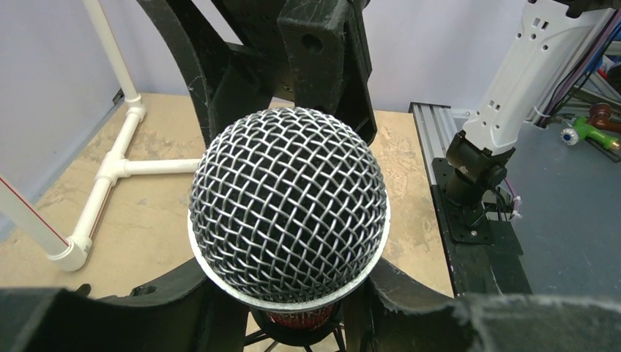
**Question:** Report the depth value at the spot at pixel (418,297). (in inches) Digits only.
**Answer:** 2.7

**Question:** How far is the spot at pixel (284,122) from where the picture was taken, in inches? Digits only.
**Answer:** 3.0

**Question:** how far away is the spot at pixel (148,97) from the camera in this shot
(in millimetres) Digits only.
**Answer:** 774

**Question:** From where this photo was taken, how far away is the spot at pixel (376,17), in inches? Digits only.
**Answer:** 25.6

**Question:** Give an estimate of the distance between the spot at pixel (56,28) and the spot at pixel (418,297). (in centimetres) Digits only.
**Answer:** 79.7

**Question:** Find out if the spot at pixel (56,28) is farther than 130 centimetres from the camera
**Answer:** no

